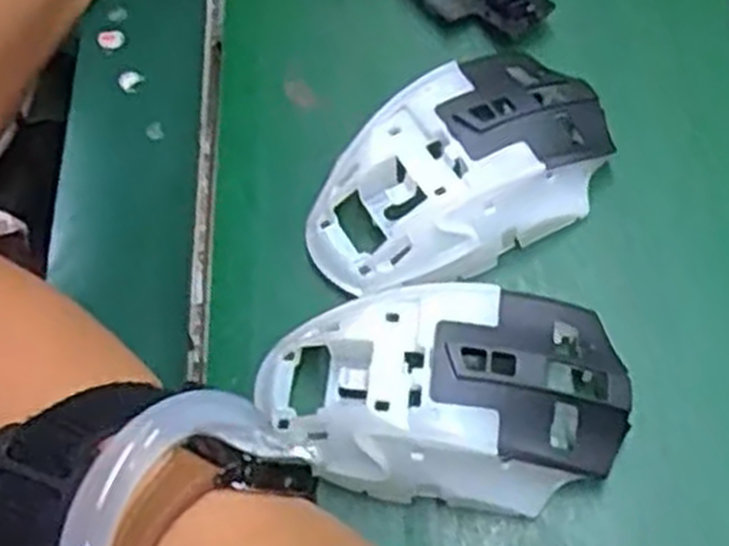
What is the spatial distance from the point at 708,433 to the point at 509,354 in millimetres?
77

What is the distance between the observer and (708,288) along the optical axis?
0.32 meters

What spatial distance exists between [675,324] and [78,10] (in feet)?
0.83

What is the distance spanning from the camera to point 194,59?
1.208ft

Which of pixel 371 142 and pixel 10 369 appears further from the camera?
pixel 371 142

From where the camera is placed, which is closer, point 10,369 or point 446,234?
point 10,369

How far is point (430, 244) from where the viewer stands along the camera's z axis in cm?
30.5

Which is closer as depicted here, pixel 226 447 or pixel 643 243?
pixel 226 447

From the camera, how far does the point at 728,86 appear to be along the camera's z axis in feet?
1.14

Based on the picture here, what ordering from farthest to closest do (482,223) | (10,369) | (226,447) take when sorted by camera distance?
1. (482,223)
2. (10,369)
3. (226,447)

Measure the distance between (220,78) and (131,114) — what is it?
0.120 feet

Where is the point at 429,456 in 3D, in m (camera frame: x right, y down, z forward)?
(0.019, 0.054, 0.270)

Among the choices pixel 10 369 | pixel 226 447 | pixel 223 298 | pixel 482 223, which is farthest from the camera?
pixel 223 298

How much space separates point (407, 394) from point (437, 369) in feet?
0.04

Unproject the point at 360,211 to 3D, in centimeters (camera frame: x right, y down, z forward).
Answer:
(-0.1, -2.1, 32.1)

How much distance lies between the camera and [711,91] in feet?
1.14

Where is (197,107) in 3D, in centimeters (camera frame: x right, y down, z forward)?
(-6.3, -6.3, 35.9)

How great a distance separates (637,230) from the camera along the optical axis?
0.32 meters

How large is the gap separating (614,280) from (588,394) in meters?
0.05

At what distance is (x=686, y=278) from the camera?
31.7 centimetres

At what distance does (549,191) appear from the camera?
1.022ft

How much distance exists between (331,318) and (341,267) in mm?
33

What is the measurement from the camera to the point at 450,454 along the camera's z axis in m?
0.27
